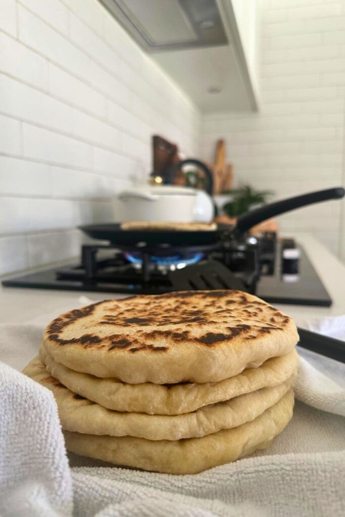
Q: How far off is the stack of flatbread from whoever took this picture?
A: 0.377 m
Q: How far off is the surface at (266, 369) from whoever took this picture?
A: 0.402 m
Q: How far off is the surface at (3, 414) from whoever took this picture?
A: 0.361 m
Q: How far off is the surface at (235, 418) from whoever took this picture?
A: 0.380 m
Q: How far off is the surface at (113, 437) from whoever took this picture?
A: 0.379 m
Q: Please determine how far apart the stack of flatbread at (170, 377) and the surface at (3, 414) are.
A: 0.106 m
